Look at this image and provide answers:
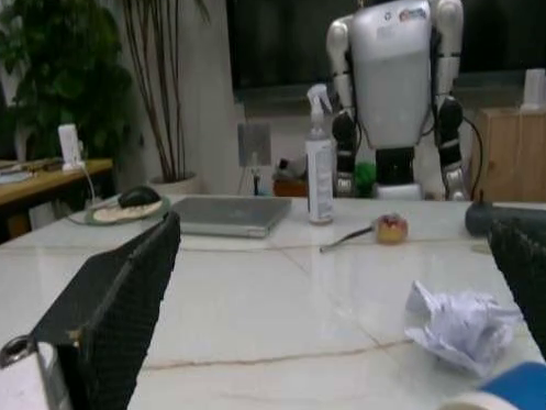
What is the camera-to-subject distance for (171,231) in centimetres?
11.5

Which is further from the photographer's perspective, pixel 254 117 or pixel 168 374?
pixel 254 117

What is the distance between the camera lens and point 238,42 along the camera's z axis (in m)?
2.49

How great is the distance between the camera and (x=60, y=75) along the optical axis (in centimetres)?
254.7

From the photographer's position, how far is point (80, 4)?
103.88 inches

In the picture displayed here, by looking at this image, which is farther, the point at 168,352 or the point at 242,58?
the point at 242,58

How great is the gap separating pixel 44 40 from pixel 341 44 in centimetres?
239.2

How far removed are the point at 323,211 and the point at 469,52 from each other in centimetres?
168.5

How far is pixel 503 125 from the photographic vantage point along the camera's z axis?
1807 mm

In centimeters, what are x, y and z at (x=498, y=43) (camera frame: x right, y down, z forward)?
(123.1, -66.2, 188.5)

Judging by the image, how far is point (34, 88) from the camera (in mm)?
2640

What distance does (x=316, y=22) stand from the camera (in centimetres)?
227.4

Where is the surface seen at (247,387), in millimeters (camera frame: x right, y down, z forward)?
(-27, 149, 384)

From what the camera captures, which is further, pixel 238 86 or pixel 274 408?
pixel 238 86

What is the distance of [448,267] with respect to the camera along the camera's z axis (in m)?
0.55

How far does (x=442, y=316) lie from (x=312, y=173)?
43.0cm

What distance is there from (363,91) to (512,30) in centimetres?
145.9
